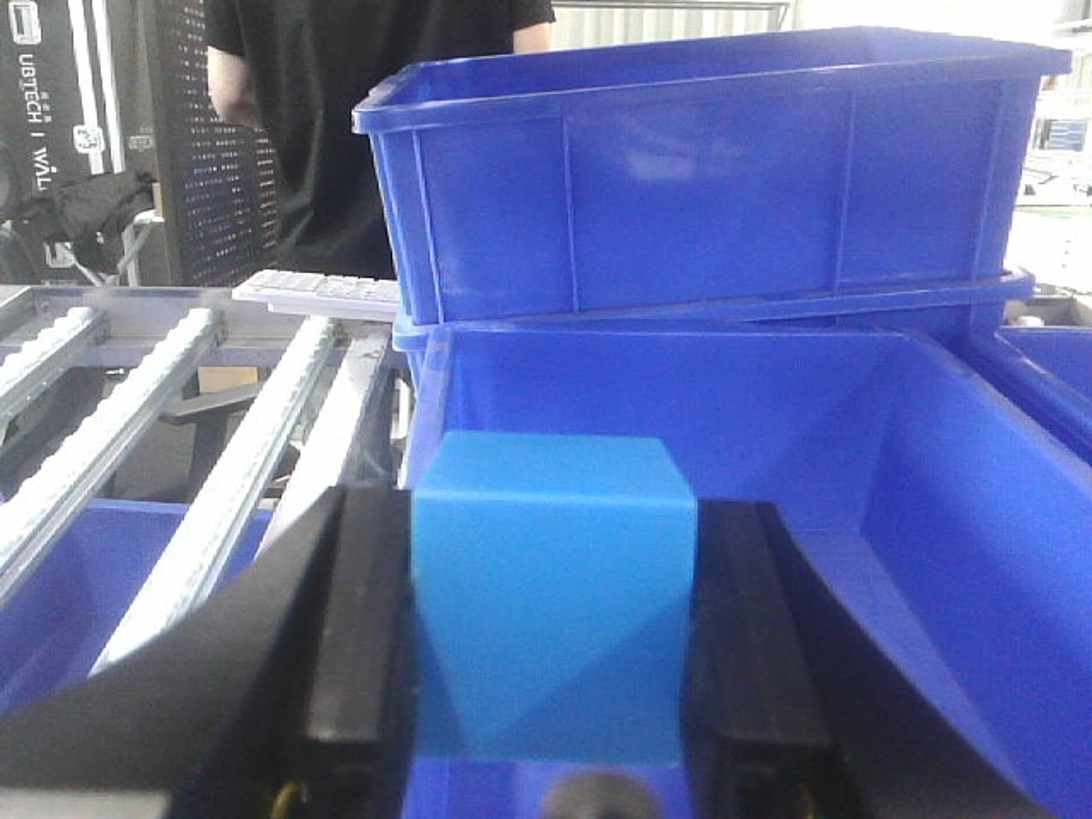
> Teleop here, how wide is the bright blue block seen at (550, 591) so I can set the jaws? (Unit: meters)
About 0.034 m, judging by the image.
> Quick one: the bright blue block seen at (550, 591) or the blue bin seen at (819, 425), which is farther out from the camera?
The blue bin, I'd say.
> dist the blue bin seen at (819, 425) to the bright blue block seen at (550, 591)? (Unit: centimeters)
Close to 56.2 cm.
